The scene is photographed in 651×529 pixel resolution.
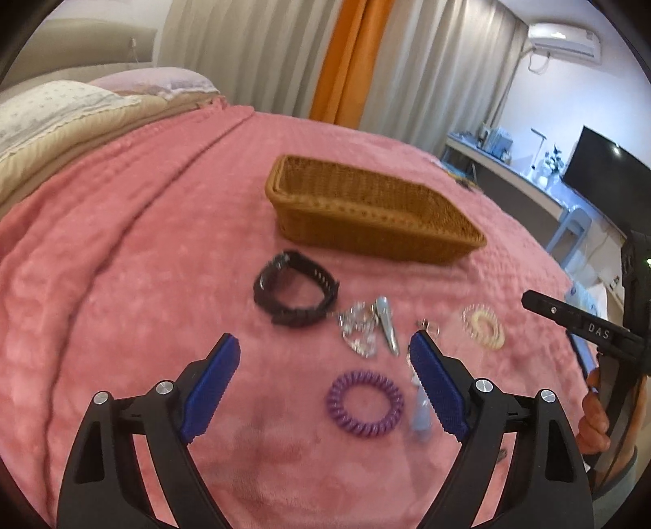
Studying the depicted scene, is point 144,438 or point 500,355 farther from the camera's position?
point 500,355

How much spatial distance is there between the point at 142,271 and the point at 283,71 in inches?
76.85

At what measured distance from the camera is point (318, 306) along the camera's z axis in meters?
0.199

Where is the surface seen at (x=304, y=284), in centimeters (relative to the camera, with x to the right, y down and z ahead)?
(-1.9, 1.4, 23.5)

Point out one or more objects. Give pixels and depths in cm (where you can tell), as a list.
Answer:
- TV [602,179]
- cream coil tie [484,326]
- black watch [293,293]: 22.2 cm
- small ring [429,326]
- wicker basket [366,212]
- purple coil tie [365,403]

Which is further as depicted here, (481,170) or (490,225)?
(481,170)

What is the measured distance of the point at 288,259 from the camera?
0.203m

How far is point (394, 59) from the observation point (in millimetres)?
1437

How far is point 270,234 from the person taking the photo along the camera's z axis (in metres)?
0.283

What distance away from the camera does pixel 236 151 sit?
507 millimetres

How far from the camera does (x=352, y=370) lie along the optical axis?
0.574ft

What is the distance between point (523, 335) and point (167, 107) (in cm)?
101.9

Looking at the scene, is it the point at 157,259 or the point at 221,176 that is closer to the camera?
the point at 157,259

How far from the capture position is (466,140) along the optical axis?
173.4cm

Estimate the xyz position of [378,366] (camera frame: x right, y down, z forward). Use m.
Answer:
(0.041, 0.075, 0.182)

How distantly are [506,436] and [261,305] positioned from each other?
0.810 ft

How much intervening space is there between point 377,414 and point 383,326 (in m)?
0.080

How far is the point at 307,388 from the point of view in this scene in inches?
6.15
